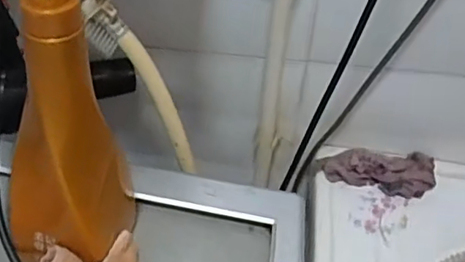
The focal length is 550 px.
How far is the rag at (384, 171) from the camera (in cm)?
71.0
